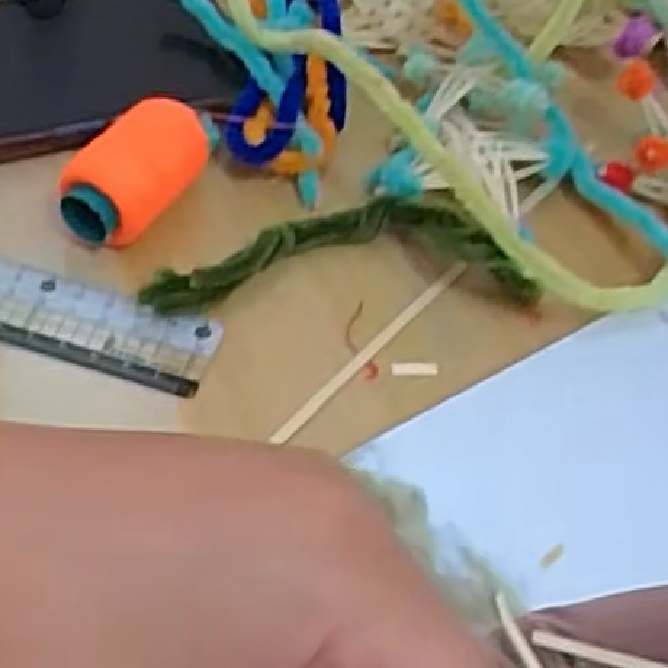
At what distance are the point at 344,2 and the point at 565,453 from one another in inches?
8.10

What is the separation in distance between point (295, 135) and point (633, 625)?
7.22 inches

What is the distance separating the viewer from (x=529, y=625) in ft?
0.872

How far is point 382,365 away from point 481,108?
121 mm

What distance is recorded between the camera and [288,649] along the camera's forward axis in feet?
0.516

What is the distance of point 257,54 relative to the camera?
0.371 metres

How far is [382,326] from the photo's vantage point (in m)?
0.329

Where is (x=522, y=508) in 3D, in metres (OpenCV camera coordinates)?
(0.049, 0.046, 0.286)

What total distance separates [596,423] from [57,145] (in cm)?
19.4

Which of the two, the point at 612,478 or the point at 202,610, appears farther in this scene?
the point at 612,478

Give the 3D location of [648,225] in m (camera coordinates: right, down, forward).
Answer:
(0.101, -0.035, 0.357)

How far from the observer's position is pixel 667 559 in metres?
0.284

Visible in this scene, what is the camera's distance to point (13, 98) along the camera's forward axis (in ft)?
1.368

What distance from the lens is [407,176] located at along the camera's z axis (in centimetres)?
35.5

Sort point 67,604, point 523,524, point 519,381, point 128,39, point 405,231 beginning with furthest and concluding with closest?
point 128,39
point 405,231
point 519,381
point 523,524
point 67,604

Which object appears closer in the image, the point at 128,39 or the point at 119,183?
the point at 119,183

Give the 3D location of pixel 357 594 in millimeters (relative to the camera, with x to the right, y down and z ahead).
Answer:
(3, 38, 157)

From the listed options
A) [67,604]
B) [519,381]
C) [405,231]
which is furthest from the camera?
[405,231]

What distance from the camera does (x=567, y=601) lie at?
0.273 metres

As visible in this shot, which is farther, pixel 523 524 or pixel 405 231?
pixel 405 231

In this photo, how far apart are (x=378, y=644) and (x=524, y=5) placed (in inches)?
14.14

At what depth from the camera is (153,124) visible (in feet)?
1.102

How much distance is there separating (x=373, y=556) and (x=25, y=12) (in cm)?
31.2
